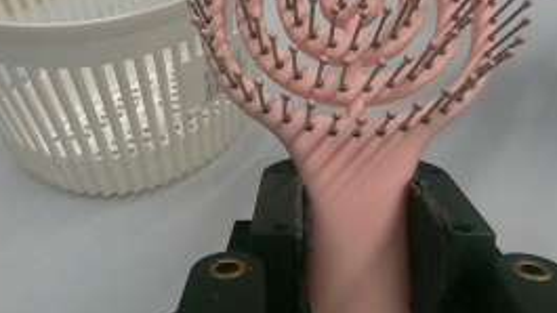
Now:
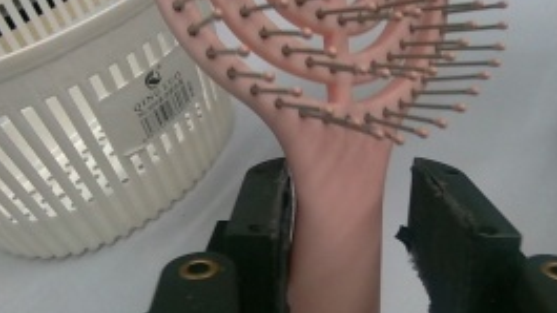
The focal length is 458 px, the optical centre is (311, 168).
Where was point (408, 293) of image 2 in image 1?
hidden
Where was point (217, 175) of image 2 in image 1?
[245, 145]
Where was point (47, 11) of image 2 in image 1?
out of view
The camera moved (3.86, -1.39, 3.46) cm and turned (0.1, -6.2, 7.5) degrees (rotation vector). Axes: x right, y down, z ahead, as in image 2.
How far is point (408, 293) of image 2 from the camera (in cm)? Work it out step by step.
Match in image 1: hidden, so can't triangulate
Estimated depth ≈ 18.5 cm
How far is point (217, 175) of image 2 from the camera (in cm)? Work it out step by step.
Match in image 1: (245, 145)
Lens distortion: small
Without the rotation = (245, 145) rotated by (-0.1, 6.2, -7.5) degrees = (293, 152)
Parallax in x = 293 - 217 = 76 px
Pixels from centre = 293 - 311 = -18 px
Depth = (focal length × move right - pixels from centre × move ahead) / parallax = (458 × 3.86 - (-18) × 3.46) / 76 = (1767.88 - (-62.28)) / 76 = 1830.16 / 76 = 24.1 cm
